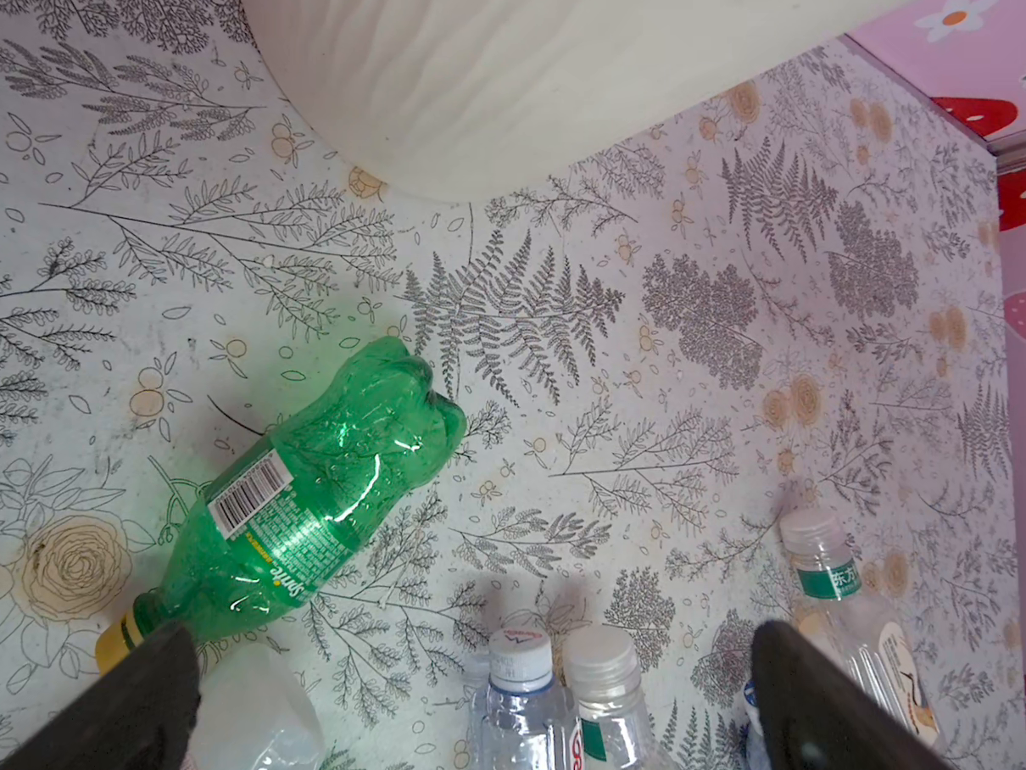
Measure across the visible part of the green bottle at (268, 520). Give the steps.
True size ~ 5.7 cm
Edges: (222, 473), (326, 580)
Size in the image = sqrt((326 - 222)**2 + (580 - 473)**2) = 149 px
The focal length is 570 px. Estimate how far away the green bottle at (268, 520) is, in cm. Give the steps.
Distance = focal length * true size / size in the image = 570 * 5.7 / 149 = 21.8 cm
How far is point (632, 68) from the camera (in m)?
0.179
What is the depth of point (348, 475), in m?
0.226
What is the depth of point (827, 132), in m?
0.530
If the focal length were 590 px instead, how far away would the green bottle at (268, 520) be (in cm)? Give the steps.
Distance = focal length * true size / size in the image = 590 * 5.7 / 149 = 22.6 cm
